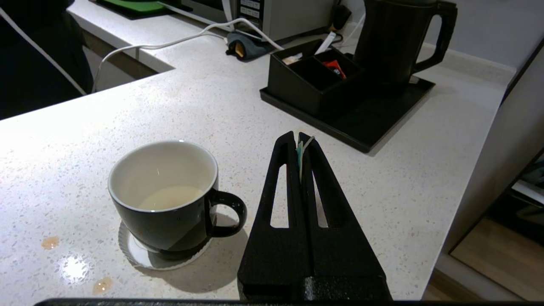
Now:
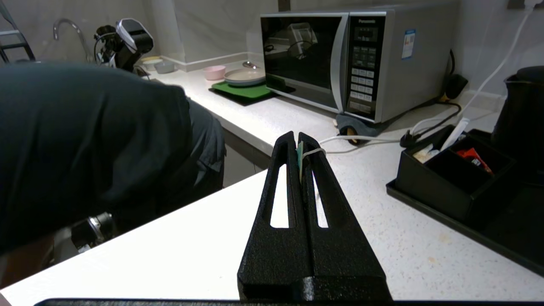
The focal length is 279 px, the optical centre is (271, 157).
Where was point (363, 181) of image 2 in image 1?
[241, 89]
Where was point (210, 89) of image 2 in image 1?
[91, 0]
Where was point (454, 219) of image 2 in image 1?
[310, 115]
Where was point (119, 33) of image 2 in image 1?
out of view
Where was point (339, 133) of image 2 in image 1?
[228, 49]
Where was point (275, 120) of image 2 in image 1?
[164, 36]
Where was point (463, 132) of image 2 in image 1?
[330, 46]
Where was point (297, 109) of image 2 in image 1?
[191, 27]
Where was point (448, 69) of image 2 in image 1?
[336, 1]
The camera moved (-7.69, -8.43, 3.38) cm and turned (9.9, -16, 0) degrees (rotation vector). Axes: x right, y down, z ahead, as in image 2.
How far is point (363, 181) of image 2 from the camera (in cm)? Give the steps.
Same point in image 1: (241, 89)
Lens distortion: small
With the camera's turn undone = (241, 89) rotated by (-9.9, 16, 0) degrees = (319, 138)
Disparity in x = 319 - 363 = -44 px
Pixels from centre = 319 - 271 = 48 px
Depth = (focal length * move right - pixels from centre * move ahead) / disparity = (279 * (-7.69) - 48 * 3.38) / (-44) = (-2145.51 - 162.24) / (-44) = -2307.75 / (-44) = 52.4 cm
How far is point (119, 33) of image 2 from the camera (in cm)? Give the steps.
Same point in image 1: out of view, so can't triangulate
Depth by eye: about 101.6 cm
